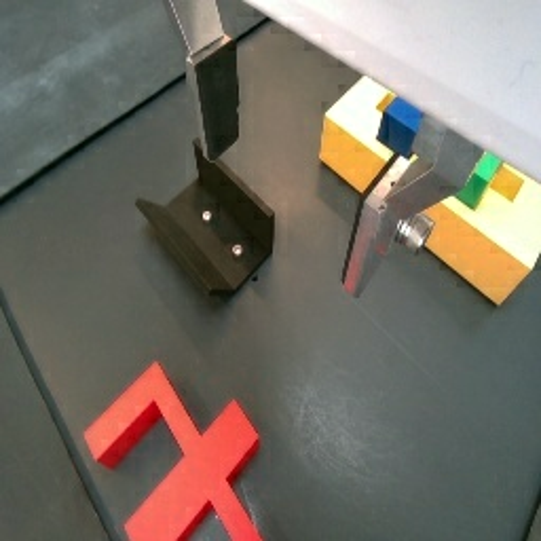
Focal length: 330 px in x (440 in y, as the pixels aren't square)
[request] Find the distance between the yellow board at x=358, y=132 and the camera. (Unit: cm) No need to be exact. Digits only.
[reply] 36
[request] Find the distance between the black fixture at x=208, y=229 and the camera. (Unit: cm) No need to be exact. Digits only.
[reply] 37
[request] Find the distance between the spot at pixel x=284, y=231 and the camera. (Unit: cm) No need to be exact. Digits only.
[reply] 37
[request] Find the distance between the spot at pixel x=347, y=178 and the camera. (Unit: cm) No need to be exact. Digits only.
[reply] 39
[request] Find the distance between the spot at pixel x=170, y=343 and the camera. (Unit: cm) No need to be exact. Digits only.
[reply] 32
